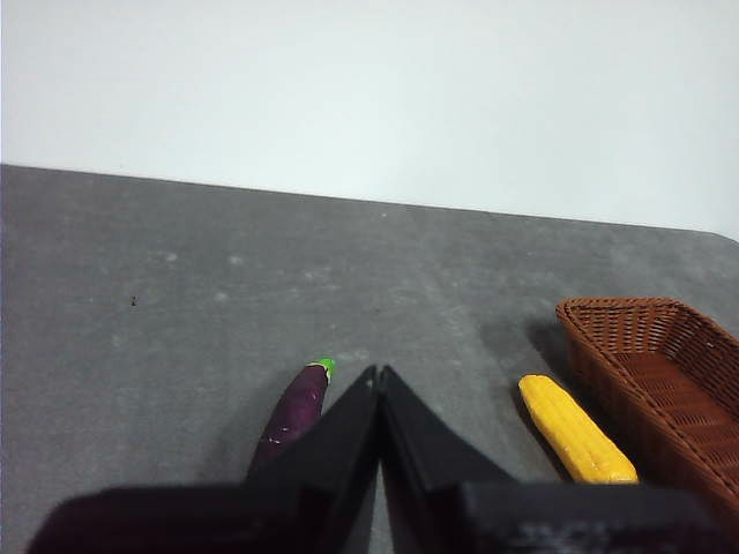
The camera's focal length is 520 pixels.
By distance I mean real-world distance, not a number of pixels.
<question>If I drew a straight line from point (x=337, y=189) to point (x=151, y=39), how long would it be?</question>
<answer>29.5 cm</answer>
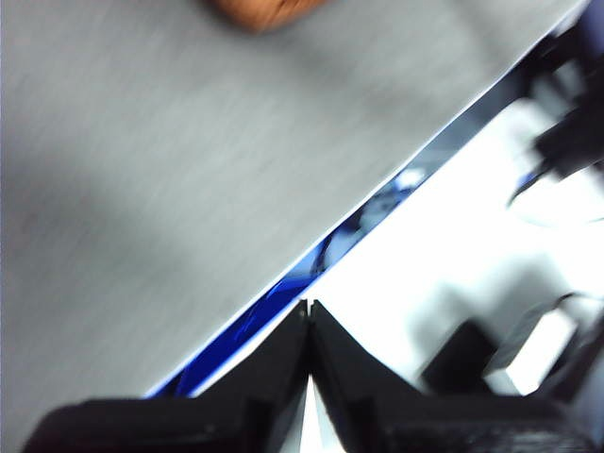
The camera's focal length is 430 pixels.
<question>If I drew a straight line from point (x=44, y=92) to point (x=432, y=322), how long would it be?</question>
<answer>38.7 cm</answer>
